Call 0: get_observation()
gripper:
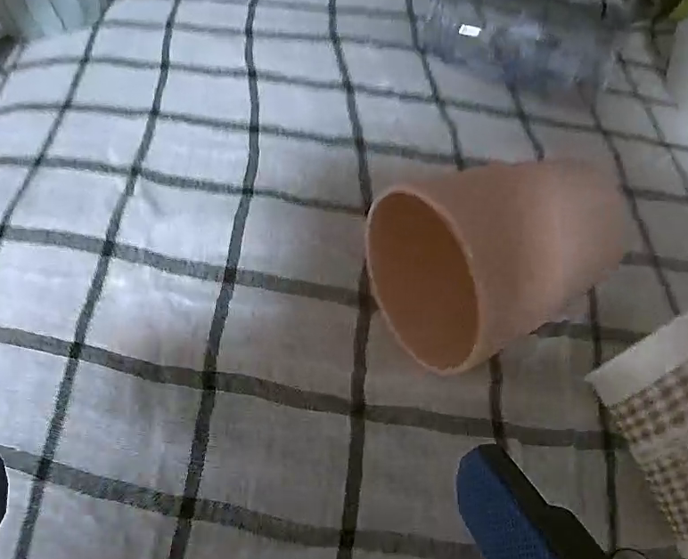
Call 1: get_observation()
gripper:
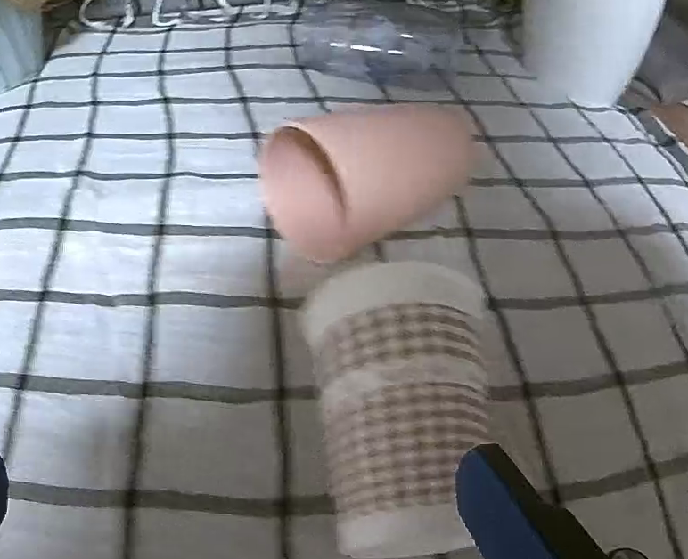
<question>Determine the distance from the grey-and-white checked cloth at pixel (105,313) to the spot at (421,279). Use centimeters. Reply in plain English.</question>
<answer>The distance separating the grey-and-white checked cloth at pixel (105,313) and the spot at (421,279) is roughly 15.6 cm.</answer>
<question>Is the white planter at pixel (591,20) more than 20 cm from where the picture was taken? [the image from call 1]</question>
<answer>yes</answer>
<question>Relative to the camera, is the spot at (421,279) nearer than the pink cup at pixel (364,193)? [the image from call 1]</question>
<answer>yes</answer>
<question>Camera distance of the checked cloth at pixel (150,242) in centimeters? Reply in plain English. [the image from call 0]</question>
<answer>Relative to the camera, the checked cloth at pixel (150,242) sits at a depth of 24.4 cm.</answer>
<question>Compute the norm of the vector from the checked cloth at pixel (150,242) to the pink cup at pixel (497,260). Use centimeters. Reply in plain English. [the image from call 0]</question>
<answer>In the real scene, the checked cloth at pixel (150,242) and the pink cup at pixel (497,260) are separated by 15.7 cm, point to point.</answer>
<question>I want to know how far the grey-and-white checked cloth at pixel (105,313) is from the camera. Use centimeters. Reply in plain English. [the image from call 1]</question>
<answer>Measured from the camera, the grey-and-white checked cloth at pixel (105,313) is 25.0 cm away.</answer>
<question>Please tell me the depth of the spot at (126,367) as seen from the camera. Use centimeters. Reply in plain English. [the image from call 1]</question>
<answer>From where the picture was taken, the spot at (126,367) is about 23.0 cm away.</answer>
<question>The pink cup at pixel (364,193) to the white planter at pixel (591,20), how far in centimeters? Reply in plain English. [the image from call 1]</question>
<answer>The white planter at pixel (591,20) lies at a distance from the pink cup at pixel (364,193) of about 32.0 cm.</answer>
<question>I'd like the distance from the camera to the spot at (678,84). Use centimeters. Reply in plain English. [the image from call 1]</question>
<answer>The z-distance from the camera to the spot at (678,84) is 49.4 cm.</answer>
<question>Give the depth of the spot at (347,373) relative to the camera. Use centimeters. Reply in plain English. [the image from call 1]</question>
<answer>The camera depth at the spot at (347,373) is 18.4 cm.</answer>
